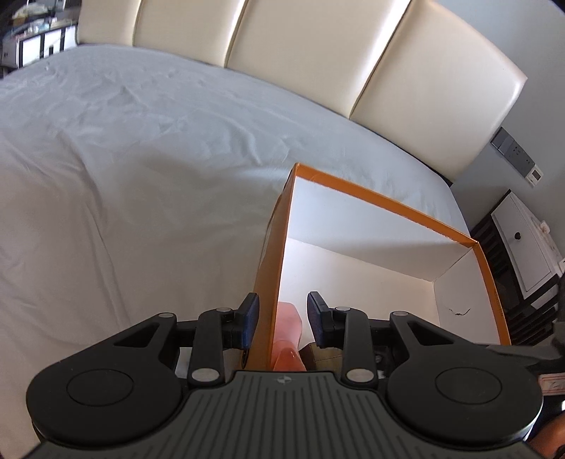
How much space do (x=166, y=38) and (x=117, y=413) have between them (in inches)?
43.55

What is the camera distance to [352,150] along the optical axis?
2.069 ft

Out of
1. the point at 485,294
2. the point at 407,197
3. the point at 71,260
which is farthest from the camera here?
the point at 407,197

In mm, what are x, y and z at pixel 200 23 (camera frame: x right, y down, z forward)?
(-289, -734, 657)

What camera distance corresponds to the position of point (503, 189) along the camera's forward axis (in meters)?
0.81

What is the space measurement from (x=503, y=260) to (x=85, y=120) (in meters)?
1.68

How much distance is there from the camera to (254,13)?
24.04 inches

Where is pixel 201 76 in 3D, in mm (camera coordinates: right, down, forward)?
(-254, -488, 674)

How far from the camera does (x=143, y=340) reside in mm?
78

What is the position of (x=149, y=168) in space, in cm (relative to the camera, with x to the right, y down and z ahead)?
(-20.4, -10.1, 35.5)

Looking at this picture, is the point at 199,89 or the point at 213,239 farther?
the point at 199,89

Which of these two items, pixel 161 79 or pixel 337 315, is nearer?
pixel 337 315

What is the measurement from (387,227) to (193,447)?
324mm

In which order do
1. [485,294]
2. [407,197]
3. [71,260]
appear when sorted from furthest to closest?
[407,197] → [485,294] → [71,260]

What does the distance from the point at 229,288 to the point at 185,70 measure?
75.2 cm

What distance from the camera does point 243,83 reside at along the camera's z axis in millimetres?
709

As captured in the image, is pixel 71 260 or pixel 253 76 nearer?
pixel 71 260

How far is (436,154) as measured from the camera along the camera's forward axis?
0.77 meters

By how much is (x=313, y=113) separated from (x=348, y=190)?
1.716 ft

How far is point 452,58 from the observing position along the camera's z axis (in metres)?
0.53

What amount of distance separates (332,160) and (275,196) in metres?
0.22

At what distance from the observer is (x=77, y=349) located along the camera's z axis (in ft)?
0.56

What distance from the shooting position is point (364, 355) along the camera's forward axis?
69mm
